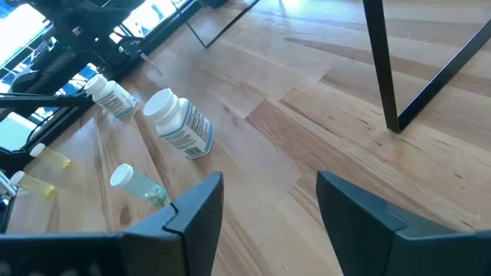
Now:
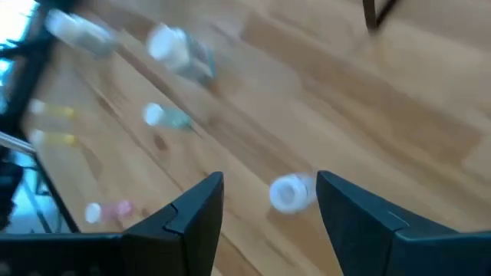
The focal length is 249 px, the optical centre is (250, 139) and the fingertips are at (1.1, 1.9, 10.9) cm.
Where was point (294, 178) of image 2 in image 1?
out of view
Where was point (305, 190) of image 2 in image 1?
out of view
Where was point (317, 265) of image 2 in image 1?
out of view
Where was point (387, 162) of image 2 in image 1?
out of view
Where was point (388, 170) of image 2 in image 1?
out of view
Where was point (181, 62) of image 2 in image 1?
[171, 127]
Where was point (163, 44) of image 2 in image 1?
[157, 104]
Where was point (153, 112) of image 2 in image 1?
[121, 172]
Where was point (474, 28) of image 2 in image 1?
out of view
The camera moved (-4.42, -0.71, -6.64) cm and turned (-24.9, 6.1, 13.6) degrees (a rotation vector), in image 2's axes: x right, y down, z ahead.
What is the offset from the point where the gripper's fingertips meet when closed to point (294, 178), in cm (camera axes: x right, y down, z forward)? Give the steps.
Match in image 1: out of view, so can't triangulate
Depth by eye ≈ 22.8 cm
Right of the camera = (x - centre x) × depth / focal length = (294 - 250) × 22.8 / 249 = 4.0 cm
Down from the camera = (y - centre y) × depth / focal length = (178 - 139) × 22.8 / 249 = 3.6 cm
Offset = (right, down, depth) - fingertips = (4.0, 3.6, 22.8) - (1.1, 1.9, 10.9) = (2.9, 1.7, 11.9) cm
Would the fingertips close on that exact spot? no
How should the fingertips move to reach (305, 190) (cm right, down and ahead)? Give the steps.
Match in image 1: out of view, so can't triangulate
Depth by eye ≈ 22.7 cm
Right of the camera = (x - centre x) × depth / focal length = (305 - 250) × 22.7 / 249 = 5.0 cm
Down from the camera = (y - centre y) × depth / focal length = (190 - 139) × 22.7 / 249 = 4.6 cm
Offset = (right, down, depth) - fingertips = (5.0, 4.6, 22.7) - (1.1, 1.9, 10.9) = (3.9, 2.7, 11.8) cm
Would the fingertips close on that exact spot? no
